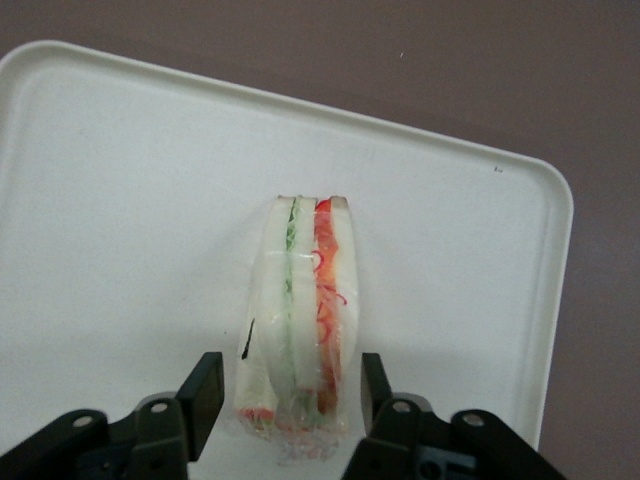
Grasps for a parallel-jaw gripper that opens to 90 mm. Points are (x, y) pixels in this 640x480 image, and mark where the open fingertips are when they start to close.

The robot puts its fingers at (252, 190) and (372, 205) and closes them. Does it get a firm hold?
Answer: No

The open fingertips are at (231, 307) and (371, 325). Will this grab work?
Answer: Yes

